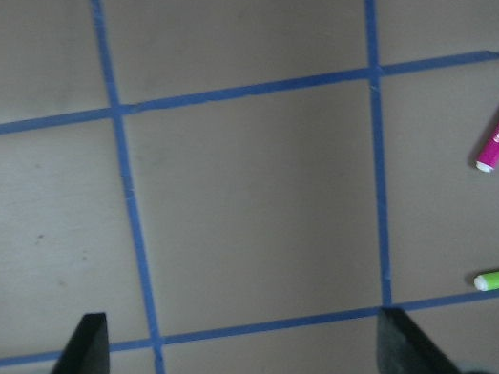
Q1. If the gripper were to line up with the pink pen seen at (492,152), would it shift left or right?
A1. Right, I think.

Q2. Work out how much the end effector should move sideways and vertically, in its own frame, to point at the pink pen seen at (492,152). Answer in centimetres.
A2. Go 25.5 cm right and 3.8 cm up.

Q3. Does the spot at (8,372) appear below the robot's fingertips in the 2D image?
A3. Yes.

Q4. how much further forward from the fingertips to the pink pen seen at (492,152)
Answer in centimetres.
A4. 26.2 cm in the pointing direction.

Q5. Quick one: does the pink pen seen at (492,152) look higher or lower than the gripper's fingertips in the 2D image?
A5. In the 2D image, the pink pen seen at (492,152) appears higher than the gripper's fingertips.

